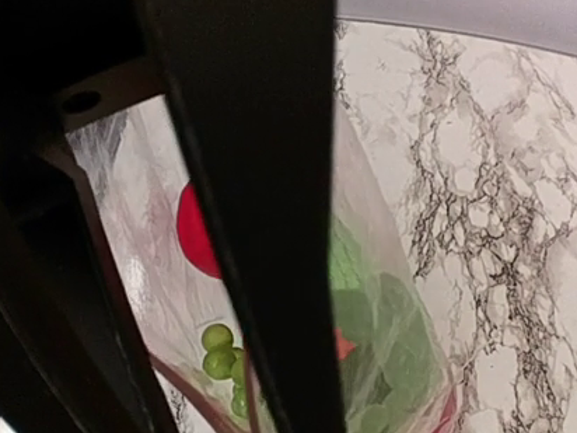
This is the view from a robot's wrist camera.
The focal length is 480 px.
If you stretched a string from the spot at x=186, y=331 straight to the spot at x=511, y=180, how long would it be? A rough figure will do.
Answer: about 0.36m
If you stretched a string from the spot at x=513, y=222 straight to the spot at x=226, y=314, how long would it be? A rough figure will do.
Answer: about 0.29m
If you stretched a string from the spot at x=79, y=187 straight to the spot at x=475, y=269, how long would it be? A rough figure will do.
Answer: about 0.40m
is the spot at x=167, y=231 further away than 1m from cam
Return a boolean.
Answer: false
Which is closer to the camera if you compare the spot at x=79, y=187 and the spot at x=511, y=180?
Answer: the spot at x=79, y=187
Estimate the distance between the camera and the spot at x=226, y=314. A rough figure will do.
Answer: about 0.39m
